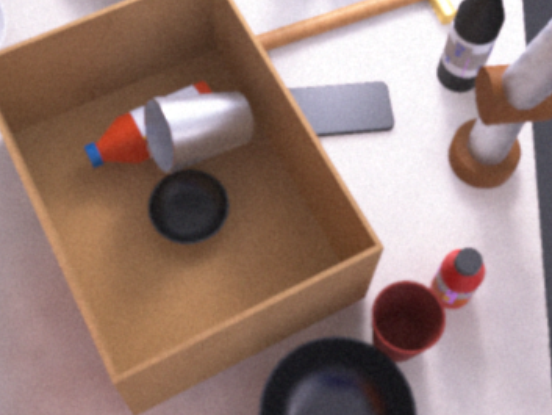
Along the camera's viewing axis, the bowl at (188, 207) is 111.5 centimeters out.
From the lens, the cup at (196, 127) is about 102.6 centimeters away.
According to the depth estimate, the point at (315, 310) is 101.4 centimeters from the camera.
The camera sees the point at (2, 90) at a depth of 106.3 centimeters.
